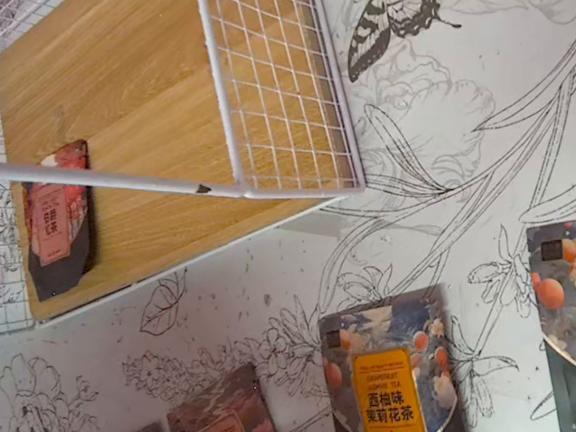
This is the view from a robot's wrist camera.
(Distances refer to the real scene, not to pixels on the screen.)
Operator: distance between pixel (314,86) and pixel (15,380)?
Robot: 0.358m
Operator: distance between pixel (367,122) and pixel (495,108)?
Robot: 0.071m
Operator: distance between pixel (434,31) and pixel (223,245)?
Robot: 0.171m
